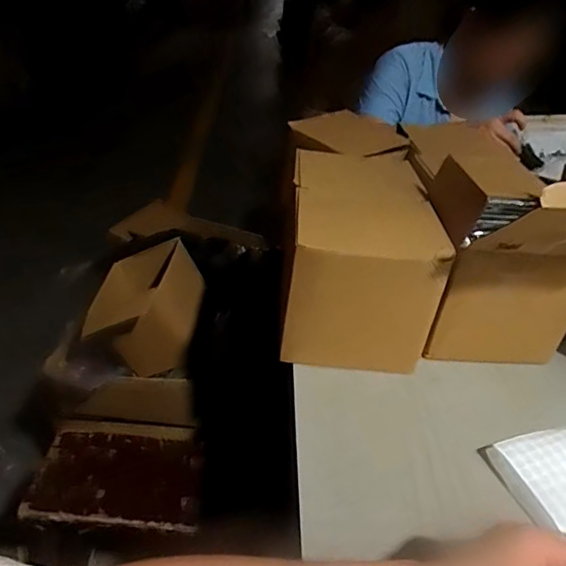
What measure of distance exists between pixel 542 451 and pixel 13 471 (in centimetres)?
124.1

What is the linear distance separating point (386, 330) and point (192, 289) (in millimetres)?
405

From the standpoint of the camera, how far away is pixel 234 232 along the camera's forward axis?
1.628 metres

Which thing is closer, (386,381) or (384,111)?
(386,381)

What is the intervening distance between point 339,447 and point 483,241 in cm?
26.8

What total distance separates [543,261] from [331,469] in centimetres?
32.2

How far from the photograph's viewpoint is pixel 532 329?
24.11 inches

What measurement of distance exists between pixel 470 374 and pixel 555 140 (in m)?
1.160

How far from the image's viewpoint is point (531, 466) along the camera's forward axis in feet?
1.586

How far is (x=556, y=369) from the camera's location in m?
0.634

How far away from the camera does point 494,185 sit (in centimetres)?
71.0

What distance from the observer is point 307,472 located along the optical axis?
1.759 feet

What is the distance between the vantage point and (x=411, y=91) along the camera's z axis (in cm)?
106.5

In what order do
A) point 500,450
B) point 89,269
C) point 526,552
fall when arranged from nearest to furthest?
point 526,552 < point 500,450 < point 89,269

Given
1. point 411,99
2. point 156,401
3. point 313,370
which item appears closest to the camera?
point 313,370

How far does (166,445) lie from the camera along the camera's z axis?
813 millimetres

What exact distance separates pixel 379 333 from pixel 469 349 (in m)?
0.142

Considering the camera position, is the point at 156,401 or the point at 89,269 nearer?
the point at 156,401

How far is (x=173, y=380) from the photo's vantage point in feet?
2.847

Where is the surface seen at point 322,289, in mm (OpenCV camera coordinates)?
(43, 7, 550)

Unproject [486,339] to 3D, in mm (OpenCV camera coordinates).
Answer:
(254, 70, 630)

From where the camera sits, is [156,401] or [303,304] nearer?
[303,304]

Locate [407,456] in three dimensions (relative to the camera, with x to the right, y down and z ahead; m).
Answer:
(0.134, 0.186, 0.542)
